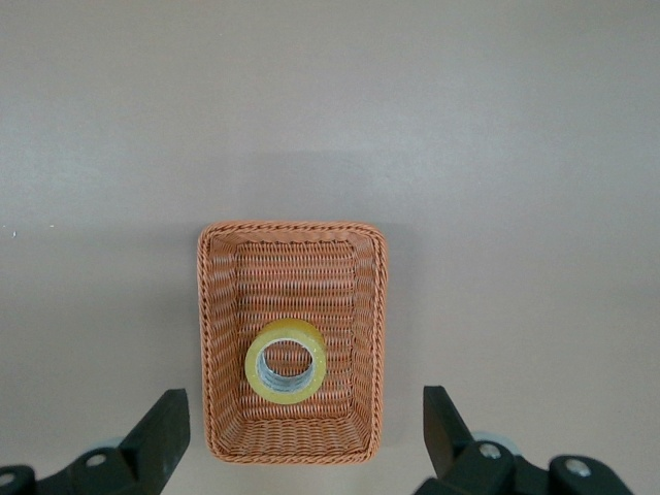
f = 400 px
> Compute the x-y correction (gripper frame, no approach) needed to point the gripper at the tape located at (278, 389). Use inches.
Shift 2.4 in to the left and 7.2 in down.
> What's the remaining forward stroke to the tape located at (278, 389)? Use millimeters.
Roughly 380 mm.
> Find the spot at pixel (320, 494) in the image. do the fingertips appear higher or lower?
In the image, the fingertips appear higher than the spot at pixel (320, 494).
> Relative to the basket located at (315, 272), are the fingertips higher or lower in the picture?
In the picture, the fingertips appear lower than the basket located at (315, 272).
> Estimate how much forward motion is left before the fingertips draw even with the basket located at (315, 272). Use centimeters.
41.3 cm along the approach axis.
